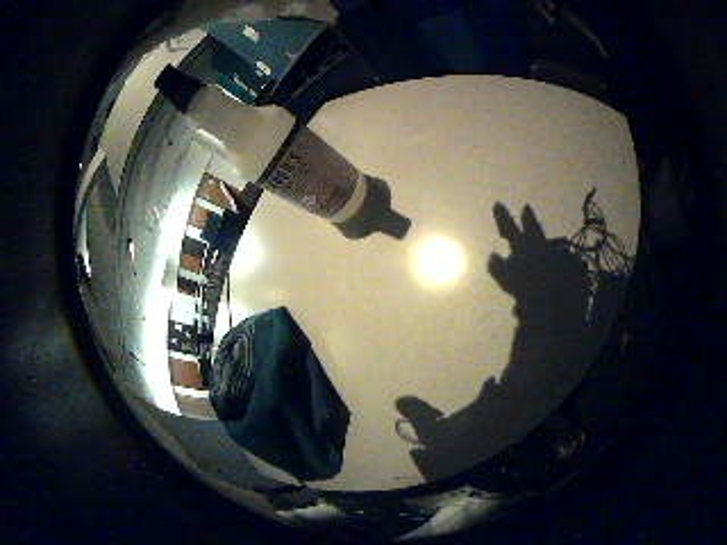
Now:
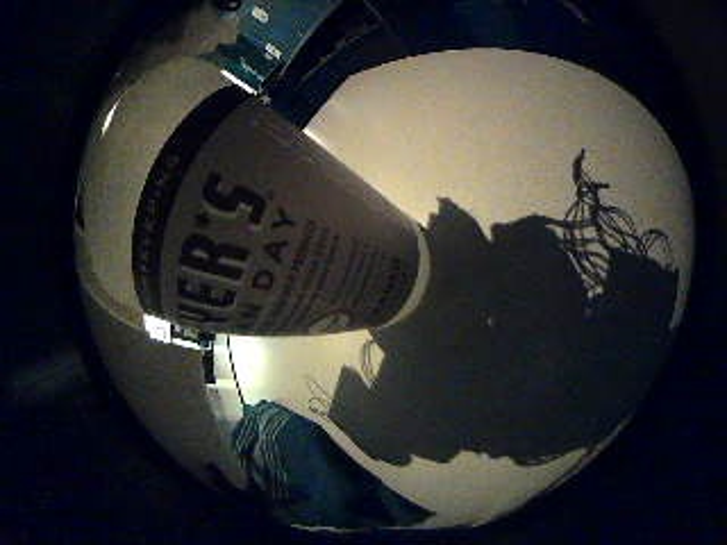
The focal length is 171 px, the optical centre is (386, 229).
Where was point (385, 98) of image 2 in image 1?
[336, 126]
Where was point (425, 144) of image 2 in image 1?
[344, 152]
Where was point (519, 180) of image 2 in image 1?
[368, 160]
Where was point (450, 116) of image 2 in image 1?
[357, 136]
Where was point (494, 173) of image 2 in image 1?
[361, 160]
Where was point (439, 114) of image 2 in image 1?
[353, 136]
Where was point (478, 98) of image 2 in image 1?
[371, 124]
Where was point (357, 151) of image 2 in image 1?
hidden
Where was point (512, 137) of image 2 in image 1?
[374, 142]
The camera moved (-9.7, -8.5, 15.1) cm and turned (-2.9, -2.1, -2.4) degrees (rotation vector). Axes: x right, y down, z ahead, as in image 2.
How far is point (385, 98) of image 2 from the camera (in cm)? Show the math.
Same point in image 1: (336, 126)
Lens distortion: too large to triangulate
Depth ≈ 21.6 cm
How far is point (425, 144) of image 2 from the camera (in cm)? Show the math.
Same point in image 1: (344, 152)
Lens distortion: too large to triangulate
Depth ≈ 14.0 cm
